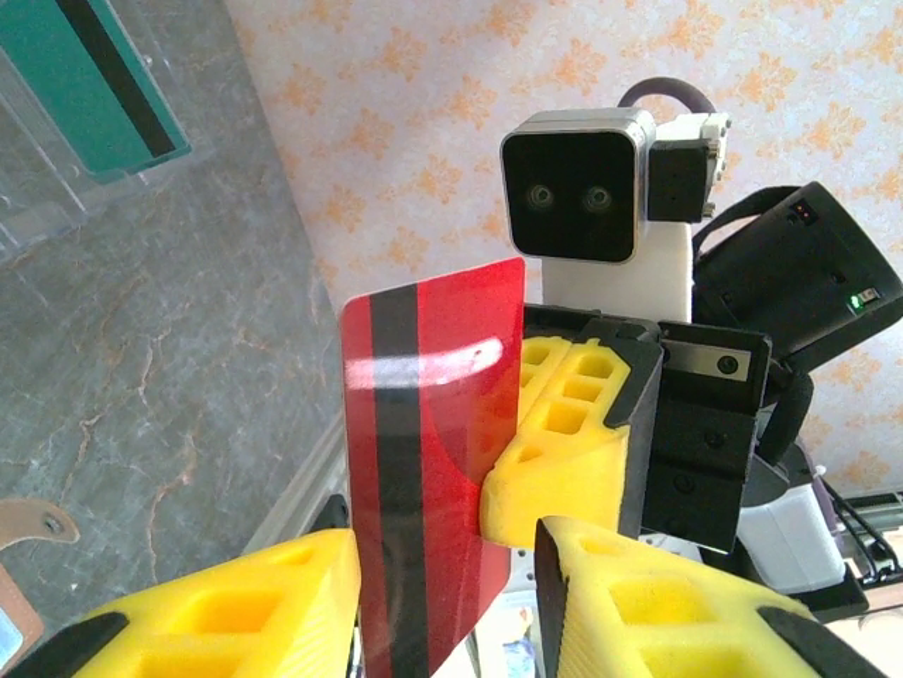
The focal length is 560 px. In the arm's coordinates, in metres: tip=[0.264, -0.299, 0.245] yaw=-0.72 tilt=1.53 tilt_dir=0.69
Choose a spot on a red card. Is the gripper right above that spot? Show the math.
Red card: at (423, 466)
Going straight down, the gripper lands at: (397, 555)
Error right in the picture ≈ -0.006 m (measured in the arm's xy plane; from this camera angle, the point appears right of the landing spot)
Error up in the picture ≈ 0.013 m
Picture right, in the arm's axes = (cos(yaw), sin(yaw)) = (cos(-0.72), sin(-0.72)) = (0.752, -0.659)
Picture up, in the arm's axes = (-sin(yaw), cos(yaw)) = (0.659, 0.752)
Move = error right × picture right + error up × picture up = -0.006 × (0.752, -0.659) + 0.013 × (0.659, 0.752) = (0.004, 0.014) m
Target = tip + move = (0.264, -0.299) + (0.004, 0.014) = (0.268, -0.285) m
Length of the move = √(0.004² + 0.014²) = 0.015 m
Lined up (within 0.02 m)? 0.015 < 0.02, so yes
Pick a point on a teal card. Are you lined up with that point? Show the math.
Teal card: at (92, 78)
Going straight down, the gripper lands at: (397, 555)
Error right in the picture ≈ -0.082 m
Error up in the picture ≈ 0.224 m
Picture right, in the arm's axes = (cos(yaw), sin(yaw)) = (cos(-0.72), sin(-0.72)) = (0.752, -0.659)
Picture up, in the arm's axes = (-sin(yaw), cos(yaw)) = (0.659, 0.752)
Move = error right × picture right + error up × picture up = -0.082 × (0.752, -0.659) + 0.224 × (0.659, 0.752) = (0.086, 0.222) m
Target = tip + move = (0.264, -0.299) + (0.086, 0.222) = (0.350, -0.077) m
Length of the move = √(0.086² + 0.222²) = 0.238 m
Lined up (within 0.02 m)? 0.238 ≥ 0.02, so no
